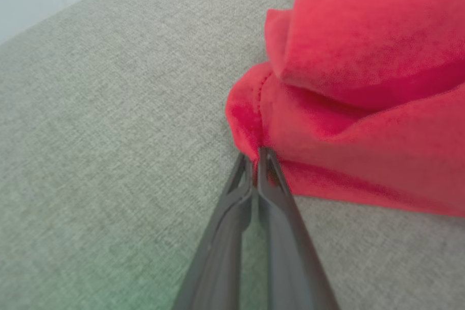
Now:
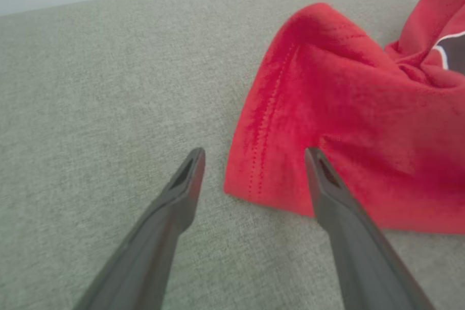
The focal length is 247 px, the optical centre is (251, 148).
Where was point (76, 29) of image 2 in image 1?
out of view
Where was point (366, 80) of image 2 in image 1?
moved
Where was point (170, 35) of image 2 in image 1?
out of view
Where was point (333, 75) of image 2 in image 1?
moved
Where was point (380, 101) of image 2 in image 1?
moved
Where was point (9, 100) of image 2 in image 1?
out of view
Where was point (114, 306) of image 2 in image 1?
on the gripper
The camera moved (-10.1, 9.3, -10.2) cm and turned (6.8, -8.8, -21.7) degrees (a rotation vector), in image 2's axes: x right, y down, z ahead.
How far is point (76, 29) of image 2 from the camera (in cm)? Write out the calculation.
Same point in image 1: out of view, so can't triangulate
Depth by eye ≈ 20.0 cm
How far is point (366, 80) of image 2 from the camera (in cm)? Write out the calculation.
Same point in image 1: it moved, so can't triangulate
Depth by eye ≈ 10.5 cm
